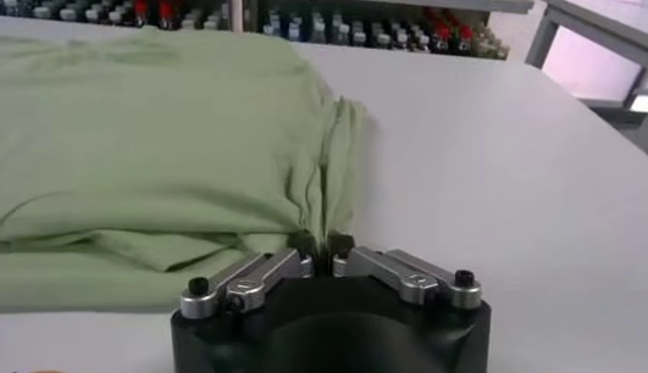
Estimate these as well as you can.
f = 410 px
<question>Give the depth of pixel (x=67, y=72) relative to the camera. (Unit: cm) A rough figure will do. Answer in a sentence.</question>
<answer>The camera sees pixel (x=67, y=72) at a depth of 38 cm.</answer>
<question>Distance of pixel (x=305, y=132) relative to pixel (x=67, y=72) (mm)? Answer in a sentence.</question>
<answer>The straight-line distance between pixel (x=67, y=72) and pixel (x=305, y=132) is 244 mm.</answer>
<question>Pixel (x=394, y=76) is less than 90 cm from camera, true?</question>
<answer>yes</answer>
